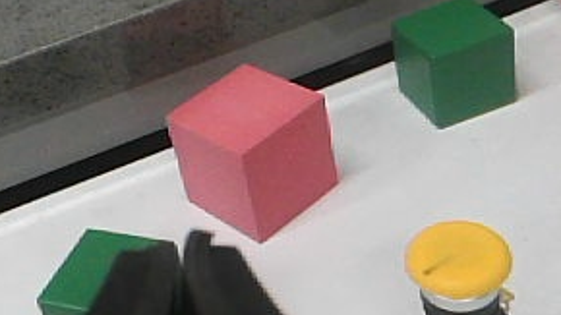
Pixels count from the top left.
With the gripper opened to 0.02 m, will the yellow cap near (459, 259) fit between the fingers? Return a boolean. False
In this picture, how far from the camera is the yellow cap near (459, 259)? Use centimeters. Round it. The depth is 35 cm.
